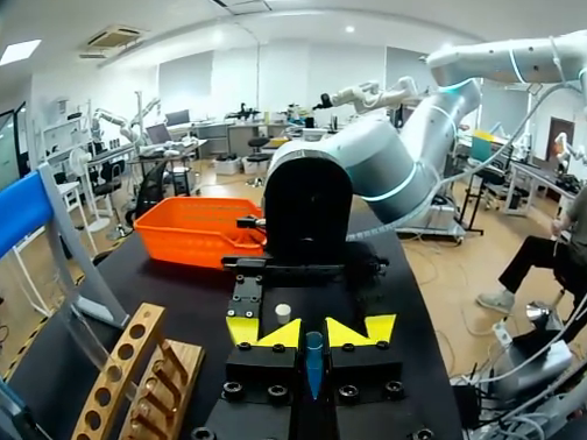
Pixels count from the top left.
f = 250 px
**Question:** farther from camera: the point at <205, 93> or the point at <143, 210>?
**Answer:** the point at <205, 93>

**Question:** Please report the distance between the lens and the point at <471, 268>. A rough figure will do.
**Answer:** about 5 ft

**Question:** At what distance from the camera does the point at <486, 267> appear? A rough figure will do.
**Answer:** about 5 ft

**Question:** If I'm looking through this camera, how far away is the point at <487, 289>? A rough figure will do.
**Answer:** about 4 ft

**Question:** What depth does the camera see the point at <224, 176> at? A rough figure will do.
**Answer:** about 12 ft

